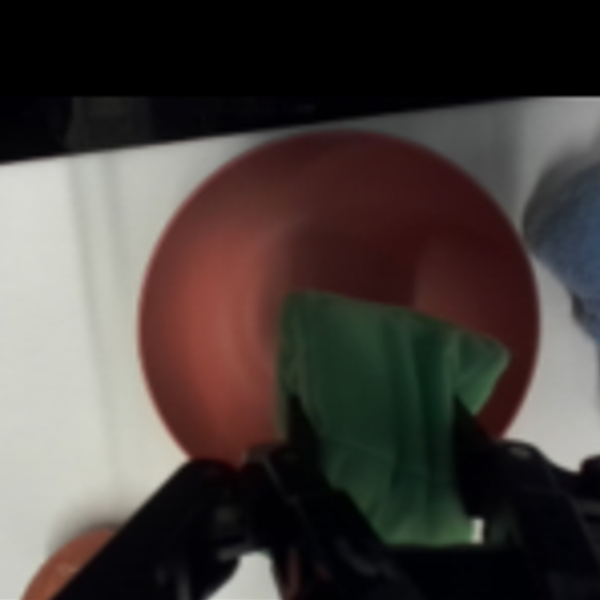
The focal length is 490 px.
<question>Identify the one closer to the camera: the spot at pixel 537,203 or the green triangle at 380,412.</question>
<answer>The green triangle at 380,412</answer>
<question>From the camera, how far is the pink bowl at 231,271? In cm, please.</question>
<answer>Approximately 26.6 centimeters</answer>
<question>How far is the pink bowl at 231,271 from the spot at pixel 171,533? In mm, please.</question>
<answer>Approximately 188 millimeters</answer>
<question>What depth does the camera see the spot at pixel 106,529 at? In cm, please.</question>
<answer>Approximately 28.7 centimeters</answer>
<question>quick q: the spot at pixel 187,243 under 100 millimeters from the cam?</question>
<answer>No</answer>
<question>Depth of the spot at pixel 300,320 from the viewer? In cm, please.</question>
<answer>Approximately 15.9 centimeters</answer>
